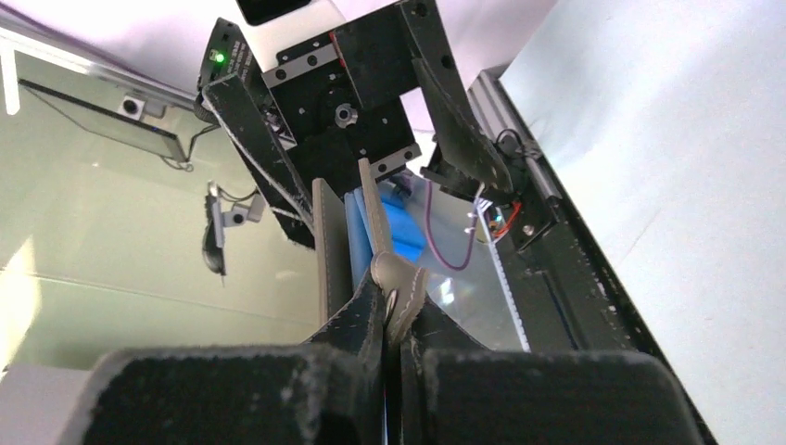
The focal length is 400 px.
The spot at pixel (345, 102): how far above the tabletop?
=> 33.6cm
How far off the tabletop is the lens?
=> 39.4cm
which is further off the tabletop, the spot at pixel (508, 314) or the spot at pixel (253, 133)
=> The spot at pixel (253, 133)
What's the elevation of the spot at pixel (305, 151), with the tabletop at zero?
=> 35.0cm
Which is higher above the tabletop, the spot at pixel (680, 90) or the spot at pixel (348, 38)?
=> The spot at pixel (348, 38)
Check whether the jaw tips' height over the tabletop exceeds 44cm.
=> No
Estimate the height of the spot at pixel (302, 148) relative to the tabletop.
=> 35.3cm
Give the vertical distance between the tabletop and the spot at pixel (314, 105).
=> 35.3cm
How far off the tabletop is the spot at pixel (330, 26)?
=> 36.1cm
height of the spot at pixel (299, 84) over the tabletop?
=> 36.6cm
